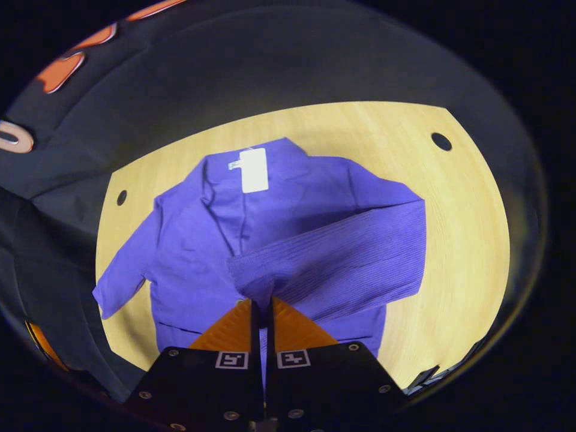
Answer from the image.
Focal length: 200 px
how far away is the point at (363,302) from the camera in this shot
Measure in m. -> 0.219
How far is the point at (197,297) from me, looking through this camera? Measure in m. -> 0.283
What is the true 3D distance from the point at (116,279) to the point at (321,168)? Measure in m. -> 0.577
How far does the point at (363,302) sit from the point at (197,297)? Measure in m. -> 0.272
